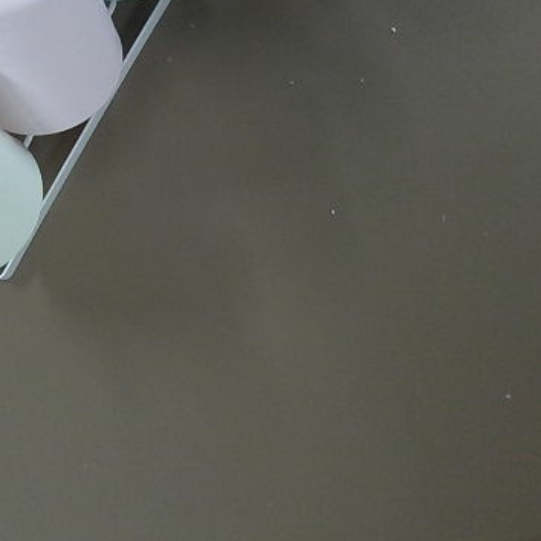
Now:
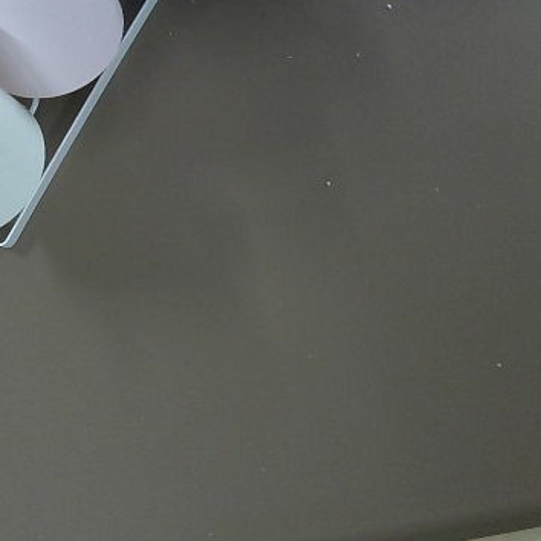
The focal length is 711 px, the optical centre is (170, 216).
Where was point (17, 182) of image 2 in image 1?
[15, 225]
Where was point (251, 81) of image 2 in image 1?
[253, 108]
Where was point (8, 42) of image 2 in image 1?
[4, 82]
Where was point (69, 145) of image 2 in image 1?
[68, 172]
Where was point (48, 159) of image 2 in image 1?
[45, 191]
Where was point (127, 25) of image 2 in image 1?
[126, 51]
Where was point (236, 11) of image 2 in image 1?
[236, 35]
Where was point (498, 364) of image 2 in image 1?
[507, 397]
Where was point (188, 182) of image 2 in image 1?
[189, 212]
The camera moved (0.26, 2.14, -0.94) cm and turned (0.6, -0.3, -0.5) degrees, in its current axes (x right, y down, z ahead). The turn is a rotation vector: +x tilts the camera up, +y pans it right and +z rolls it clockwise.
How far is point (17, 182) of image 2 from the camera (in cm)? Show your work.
Match in image 1: (15, 225)
Lens distortion: small
Without the rotation = (15, 225) rotated by (-0.6, 0.3, 0.5) degrees = (19, 231)
Shift in y = 231 - 182 = 49 px
Pixels from centre = 231 - 216 = 15 px
Depth = (focal length × move down - pixels from centre × move ahead) / shift = (711 × 2.14 - 15 × (-0.94)) / 49 = (1521.54 - (-14.1)) / 49 = 1535.64 / 49 = 31.3 cm
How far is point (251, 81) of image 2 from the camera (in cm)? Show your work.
Match in image 1: (253, 108)
Lens distortion: small
Without the rotation = (253, 108) rotated by (-0.6, 0.3, 0.5) degrees = (258, 116)
Shift in y = 116 - 81 = 35 px
Pixels from centre = 116 - 216 = -100 px
Depth = (focal length × move down - pixels from centre × move ahead) / shift = (711 × 2.14 - (-100) × (-0.94)) / 35 = (1521.54 - 94) / 35 = 1427.54 / 35 = 40.8 cm
